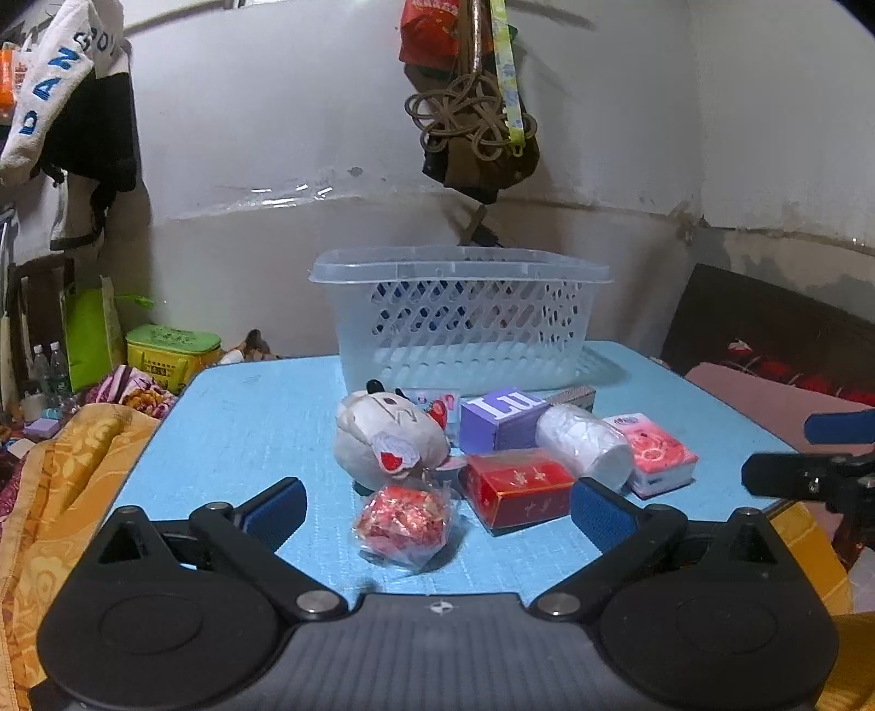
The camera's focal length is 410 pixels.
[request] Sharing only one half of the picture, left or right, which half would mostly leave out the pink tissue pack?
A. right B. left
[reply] B. left
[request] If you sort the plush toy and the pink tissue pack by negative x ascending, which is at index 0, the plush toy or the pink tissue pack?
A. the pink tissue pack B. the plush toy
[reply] A. the pink tissue pack
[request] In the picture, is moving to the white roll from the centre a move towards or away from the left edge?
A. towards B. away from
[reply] B. away from
